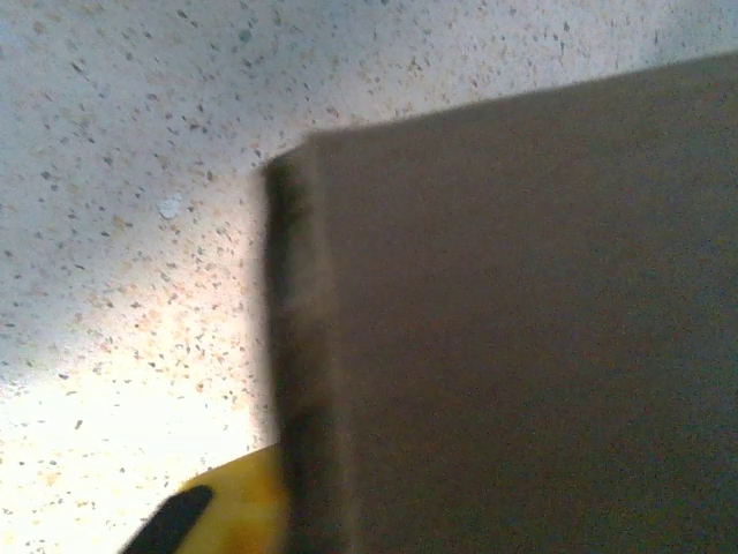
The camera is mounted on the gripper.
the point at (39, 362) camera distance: 17 centimeters
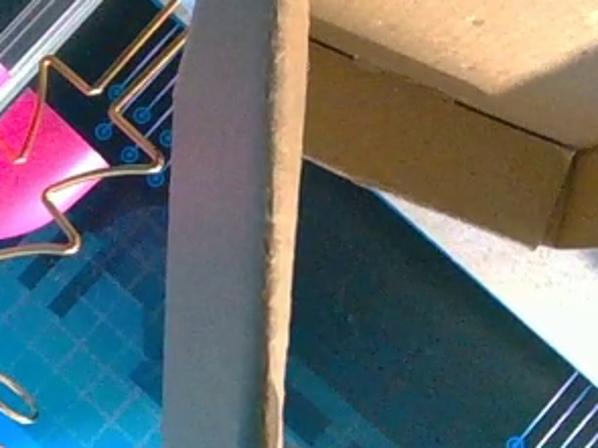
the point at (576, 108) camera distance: 25 centimeters
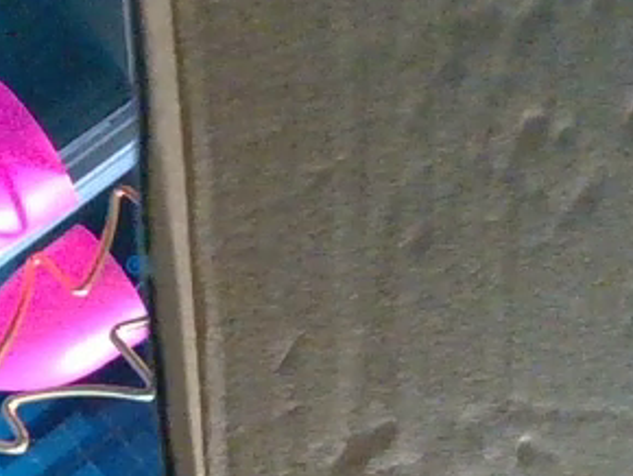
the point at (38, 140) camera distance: 44 centimeters
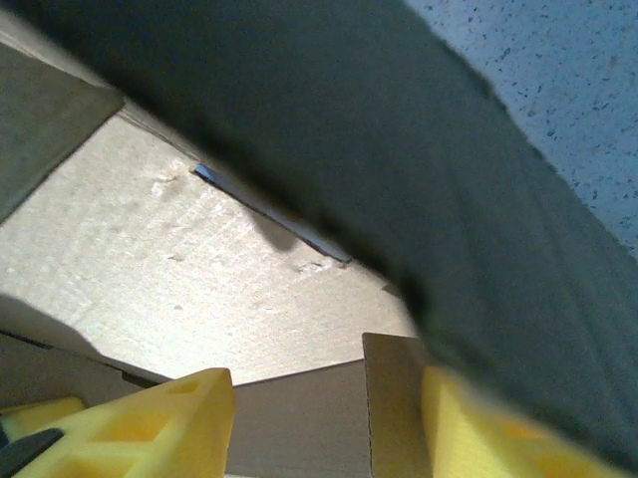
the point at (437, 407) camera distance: 8 centimeters
